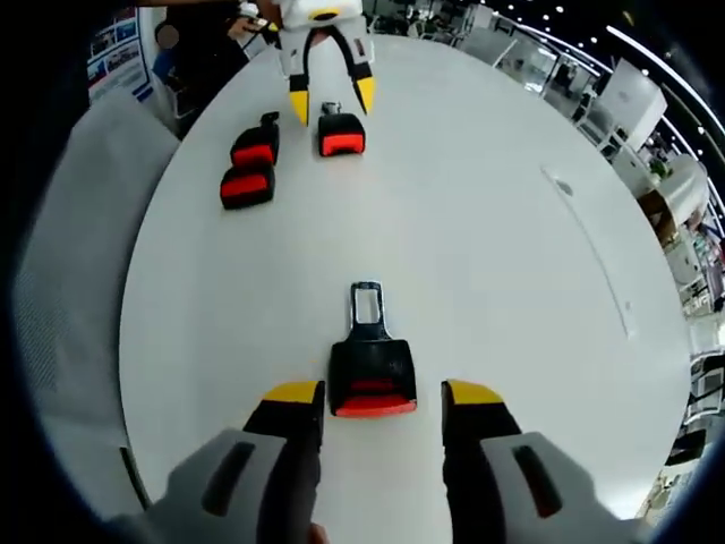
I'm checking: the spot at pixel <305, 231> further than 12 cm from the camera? Yep
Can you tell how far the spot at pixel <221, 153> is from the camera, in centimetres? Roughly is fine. I'd say 24 cm.
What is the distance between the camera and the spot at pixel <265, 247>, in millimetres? 183 mm, roughly.
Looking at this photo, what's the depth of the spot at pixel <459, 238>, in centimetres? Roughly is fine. 20 cm or so.
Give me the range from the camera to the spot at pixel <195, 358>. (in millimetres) 137 mm.
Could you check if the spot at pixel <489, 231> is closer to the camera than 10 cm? Nope
